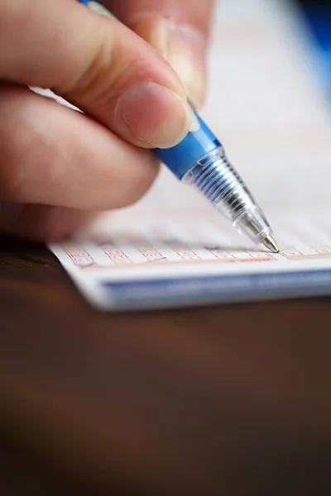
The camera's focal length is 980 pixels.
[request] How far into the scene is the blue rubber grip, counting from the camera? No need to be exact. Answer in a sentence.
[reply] I'd estimate 19 cm.
